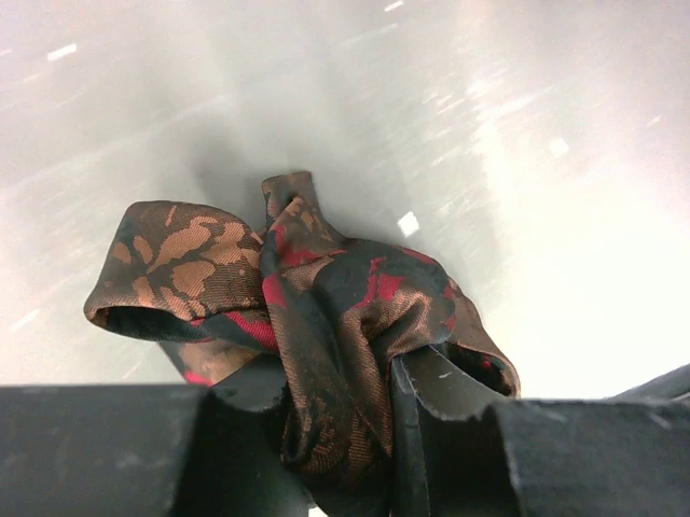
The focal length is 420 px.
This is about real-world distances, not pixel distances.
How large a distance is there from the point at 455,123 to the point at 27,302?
0.161 metres

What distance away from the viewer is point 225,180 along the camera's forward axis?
14.1 cm

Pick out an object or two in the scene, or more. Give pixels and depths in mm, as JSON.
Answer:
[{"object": "fabric", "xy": [323, 302], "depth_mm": 94}]

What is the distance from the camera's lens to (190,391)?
41mm

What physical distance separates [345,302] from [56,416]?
2.53 inches

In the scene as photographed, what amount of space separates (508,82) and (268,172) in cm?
8.7

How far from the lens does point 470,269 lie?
0.539 ft

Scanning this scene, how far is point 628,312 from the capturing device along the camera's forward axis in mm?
182

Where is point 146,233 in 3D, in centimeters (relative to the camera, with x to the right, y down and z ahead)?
(-4.9, -0.6, 10.1)

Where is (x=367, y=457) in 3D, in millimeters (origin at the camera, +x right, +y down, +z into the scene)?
(3, 37, 78)

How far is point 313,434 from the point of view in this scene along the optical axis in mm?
73

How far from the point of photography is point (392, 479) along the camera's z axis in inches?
3.59

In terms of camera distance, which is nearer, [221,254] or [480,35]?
[221,254]

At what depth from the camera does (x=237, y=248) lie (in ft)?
0.321

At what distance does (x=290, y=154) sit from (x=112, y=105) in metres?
0.056

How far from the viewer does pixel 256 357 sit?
9.6 cm

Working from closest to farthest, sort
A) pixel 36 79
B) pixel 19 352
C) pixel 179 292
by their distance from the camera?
pixel 179 292, pixel 36 79, pixel 19 352

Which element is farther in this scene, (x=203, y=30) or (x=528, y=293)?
(x=528, y=293)
